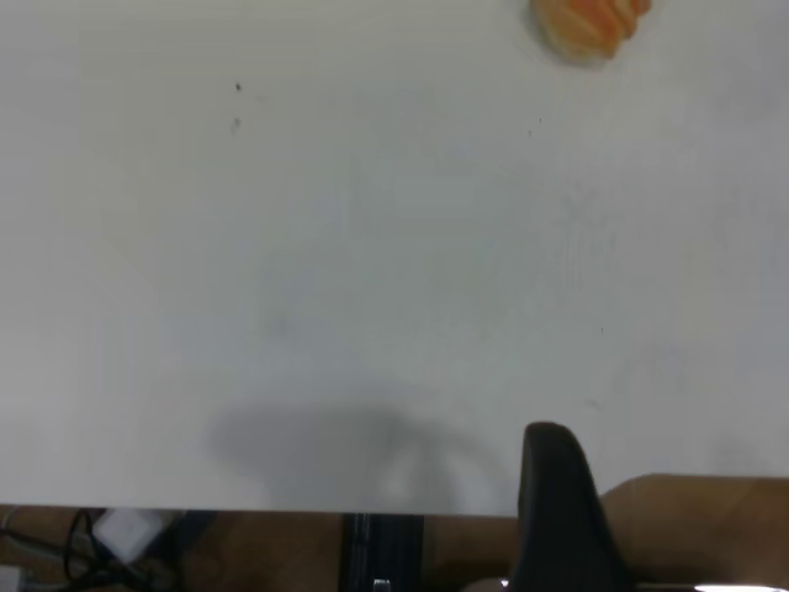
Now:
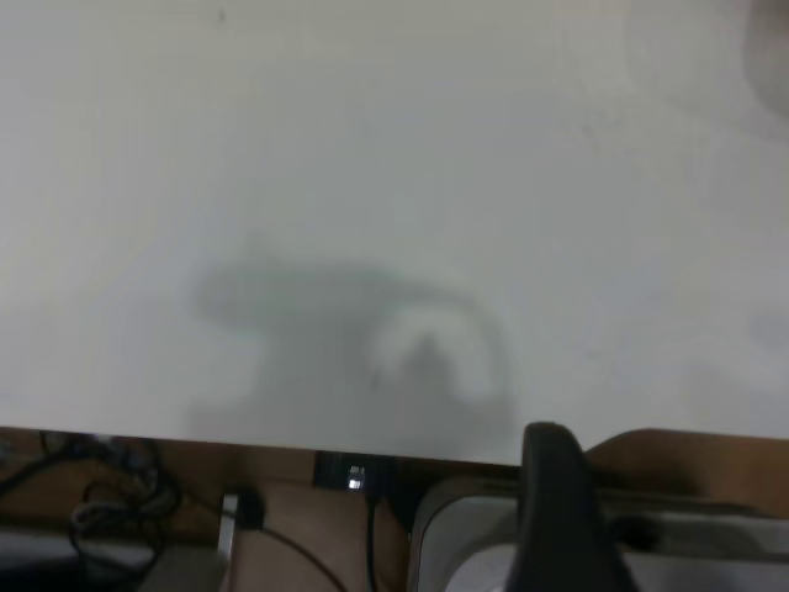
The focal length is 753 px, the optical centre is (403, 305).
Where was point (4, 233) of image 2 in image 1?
[49, 326]
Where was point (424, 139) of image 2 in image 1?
[421, 221]
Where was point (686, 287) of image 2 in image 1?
[671, 338]
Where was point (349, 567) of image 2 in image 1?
out of view
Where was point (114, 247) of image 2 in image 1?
[147, 332]
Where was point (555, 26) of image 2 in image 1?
[528, 119]
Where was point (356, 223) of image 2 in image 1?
[364, 298]
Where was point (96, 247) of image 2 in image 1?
[132, 333]
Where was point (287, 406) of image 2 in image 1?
[309, 470]
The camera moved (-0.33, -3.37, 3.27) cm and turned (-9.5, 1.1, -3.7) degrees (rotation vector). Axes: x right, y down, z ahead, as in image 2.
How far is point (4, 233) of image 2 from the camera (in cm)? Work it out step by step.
In image 1: (49, 326)
Lens distortion: small
With the camera's turn undone = (49, 326) rotated by (9.5, -1.1, 3.7) degrees = (30, 176)
Parallax in y = 176 - 233 = -57 px
Pixels from centre = 176 - 305 = -129 px
Depth = (focal length · move down - pixels from centre · move ahead) / parallax = (753 · (-3.37) - (-129) · 3.27) / (-57) = (-2537.61 - (-421.83)) / (-57) = -2115.78 / (-57) = 37.1 cm
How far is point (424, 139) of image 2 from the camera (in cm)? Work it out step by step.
In image 1: (421, 221)
Lens distortion: small
With the camera's turn undone = (421, 221) rotated by (9.5, -1.1, 3.7) degrees = (417, 92)
Parallax in y = 92 - 139 = -47 px
Pixels from centre = 92 - 305 = -213 px
Depth = (focal length · move down - pixels from centre · move ahead) / parallax = (753 · (-3.37) - (-213) · 3.27) / (-47) = (-2537.61 - (-696.51)) / (-47) = -1841.1 / (-47) = 39.2 cm
